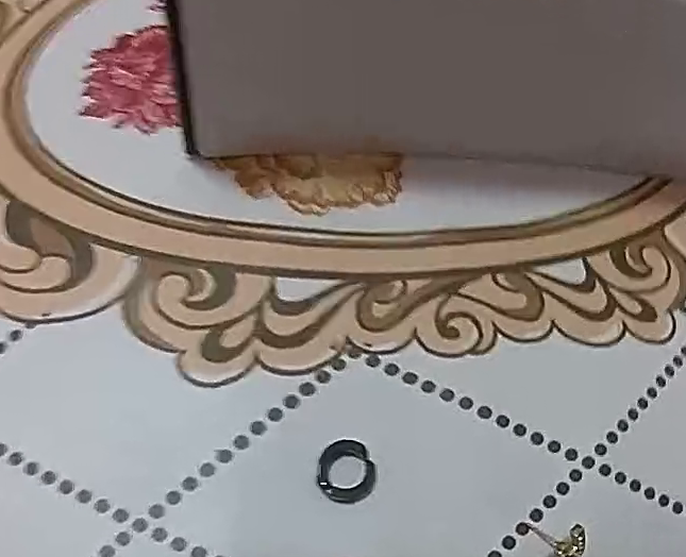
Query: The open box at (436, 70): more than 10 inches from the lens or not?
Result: nope
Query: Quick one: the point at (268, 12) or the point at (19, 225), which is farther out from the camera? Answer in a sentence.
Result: I think the point at (19, 225).
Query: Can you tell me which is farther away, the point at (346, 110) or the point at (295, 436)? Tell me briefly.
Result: The point at (346, 110), by depth.
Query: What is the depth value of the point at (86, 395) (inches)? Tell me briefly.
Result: Roughly 5.5 inches.
